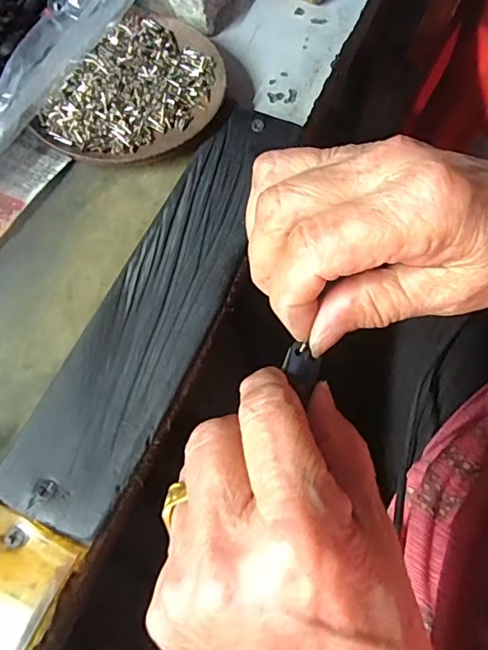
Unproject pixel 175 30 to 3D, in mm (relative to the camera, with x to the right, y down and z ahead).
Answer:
(-43, -185, 291)

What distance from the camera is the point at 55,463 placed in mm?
210

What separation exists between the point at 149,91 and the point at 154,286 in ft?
0.39

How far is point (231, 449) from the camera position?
0.16 m

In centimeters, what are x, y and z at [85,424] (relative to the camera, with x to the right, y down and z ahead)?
(-6.6, 3.9, 21.6)

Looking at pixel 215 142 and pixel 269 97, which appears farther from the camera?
pixel 269 97

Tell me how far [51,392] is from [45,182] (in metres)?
0.12

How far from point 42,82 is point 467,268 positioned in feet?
0.80

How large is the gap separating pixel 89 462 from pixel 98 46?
229mm

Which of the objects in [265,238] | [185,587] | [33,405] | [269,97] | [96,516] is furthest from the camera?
[269,97]

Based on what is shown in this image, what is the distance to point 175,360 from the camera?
0.23 meters

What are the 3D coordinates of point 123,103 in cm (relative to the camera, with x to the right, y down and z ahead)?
(-6.7, -12.6, 26.7)

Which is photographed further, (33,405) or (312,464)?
(33,405)

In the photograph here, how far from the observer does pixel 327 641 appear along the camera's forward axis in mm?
127

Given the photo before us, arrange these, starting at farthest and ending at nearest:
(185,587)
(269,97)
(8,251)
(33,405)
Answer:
(269,97) → (8,251) → (33,405) → (185,587)

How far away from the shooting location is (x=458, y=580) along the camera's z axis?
0.26 m

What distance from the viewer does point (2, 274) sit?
0.25m

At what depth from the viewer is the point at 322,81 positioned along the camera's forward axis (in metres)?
0.30

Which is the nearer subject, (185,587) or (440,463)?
(185,587)

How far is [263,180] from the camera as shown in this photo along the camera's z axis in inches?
6.91

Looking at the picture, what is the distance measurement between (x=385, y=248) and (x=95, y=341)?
0.456 feet

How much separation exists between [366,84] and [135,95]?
1.08 m

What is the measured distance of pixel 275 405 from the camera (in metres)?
0.15
